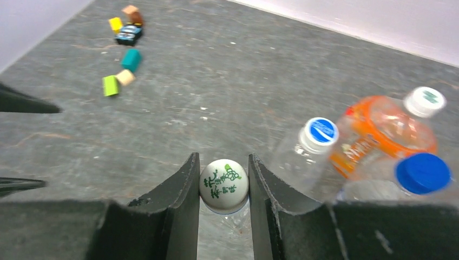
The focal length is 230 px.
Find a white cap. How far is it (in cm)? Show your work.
Pixel: (424, 101)
Edges: (414, 89), (434, 114)
Size in the image = √((434 − 414)² + (114 − 89)²) = 32 px
True size ≈ 3.2 cm
Distance = focal length × true size ÷ size in the image = 230 × 3.2 ÷ 32 = 23.0 cm
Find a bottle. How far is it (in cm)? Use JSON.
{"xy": [383, 124], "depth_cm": 28.7}
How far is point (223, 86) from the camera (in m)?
0.512
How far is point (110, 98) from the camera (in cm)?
51.1
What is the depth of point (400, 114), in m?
0.274
